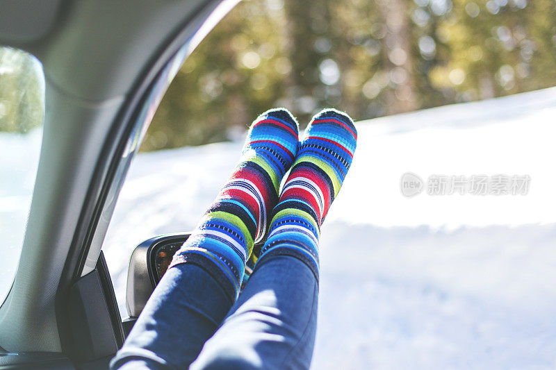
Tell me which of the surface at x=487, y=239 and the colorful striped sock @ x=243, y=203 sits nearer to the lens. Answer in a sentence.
Pretty sure it's the colorful striped sock @ x=243, y=203.

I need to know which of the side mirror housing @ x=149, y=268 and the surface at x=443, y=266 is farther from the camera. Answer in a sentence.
The surface at x=443, y=266 is more distant.

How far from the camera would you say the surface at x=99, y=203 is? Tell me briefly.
Somewhere near 1.31 m.

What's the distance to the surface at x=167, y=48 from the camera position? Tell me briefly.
Maybe 1.18 m.

